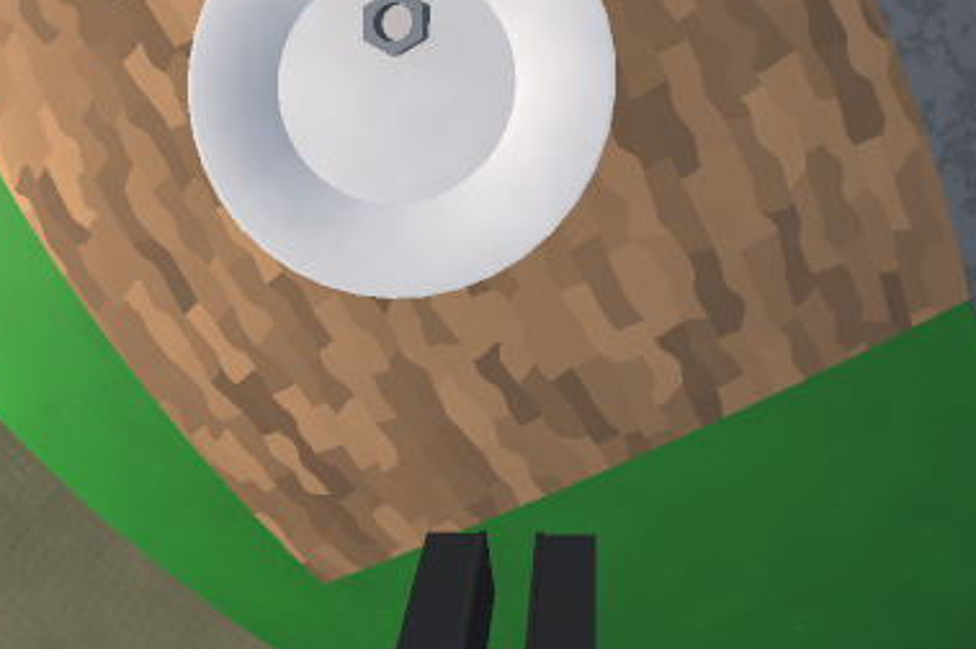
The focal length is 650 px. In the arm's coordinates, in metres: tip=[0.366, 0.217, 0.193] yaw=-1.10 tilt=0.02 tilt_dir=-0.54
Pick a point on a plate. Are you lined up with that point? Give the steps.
Plate: at (418, 122)
Spot straight below the gripper: (552, 227)
Gap right in the picture ~ -0.057 m
Gap up in the picture ~ 0.053 m
Picture right, in the arm's axes = (cos(yaw), sin(yaw)) = (cos(-1.10), sin(-1.10)) = (0.454, -0.891)
Picture up, in the arm's axes = (-sin(yaw), cos(yaw)) = (0.891, 0.454)
Move = gap right * picture right + gap up * picture up = -0.057 * (0.454, -0.891) + 0.053 * (0.891, 0.454) = (0.021, 0.075) m
New position = tip + move = (0.366, 0.217) + (0.021, 0.075) = (0.387, 0.292) m
Length of the move = sqrt(0.021**2 + 0.075**2) = 0.078 m
Lined up (within 0.02 m)? 0.078 >= 0.02, so no
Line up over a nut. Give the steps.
Nut: at (379, 14)
Spot straight below the gripper: (552, 227)
Gap right in the picture ~ -0.070 m
Gap up in the picture ~ 0.103 m
Picture right, in the arm's axes = (cos(yaw), sin(yaw)) = (cos(-1.10), sin(-1.10)) = (0.454, -0.891)
Picture up, in the arm's axes = (-sin(yaw), cos(yaw)) = (0.891, 0.454)
Move = gap right * picture right + gap up * picture up = -0.070 * (0.454, -0.891) + 0.103 * (0.891, 0.454) = (0.060, 0.109) m
New position = tip + move = (0.366, 0.217) + (0.060, 0.109) = (0.426, 0.326) m
Length of the move = sqrt(0.060**2 + 0.109**2) = 0.124 m
Lined up to begin with (within 0.02 m)? 0.124 >= 0.02, so no
